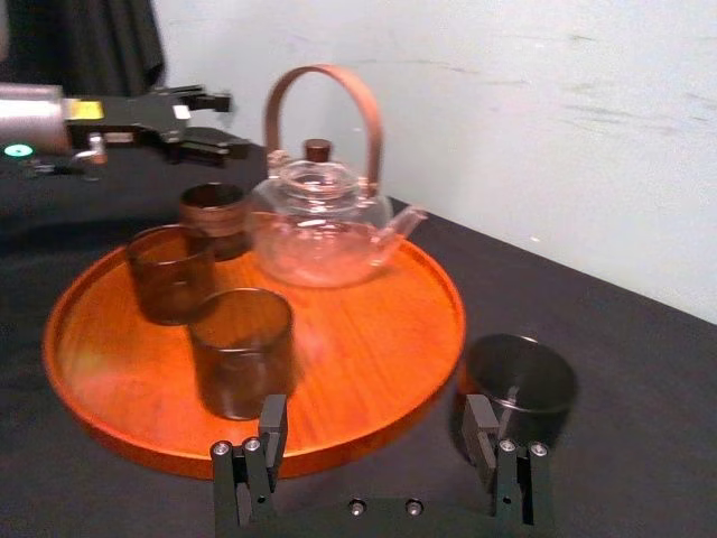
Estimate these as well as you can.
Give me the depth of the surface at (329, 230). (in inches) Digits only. 15.2
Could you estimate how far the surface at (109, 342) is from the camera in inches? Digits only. 13.2
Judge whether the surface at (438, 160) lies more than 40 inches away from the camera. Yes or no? No
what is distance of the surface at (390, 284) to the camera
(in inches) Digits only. 16.8
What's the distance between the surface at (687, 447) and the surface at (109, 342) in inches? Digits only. 16.2
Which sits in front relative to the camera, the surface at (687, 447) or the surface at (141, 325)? surface at (687, 447)
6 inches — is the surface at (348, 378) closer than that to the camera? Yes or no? No
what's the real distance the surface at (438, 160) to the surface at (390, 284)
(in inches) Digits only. 9.0
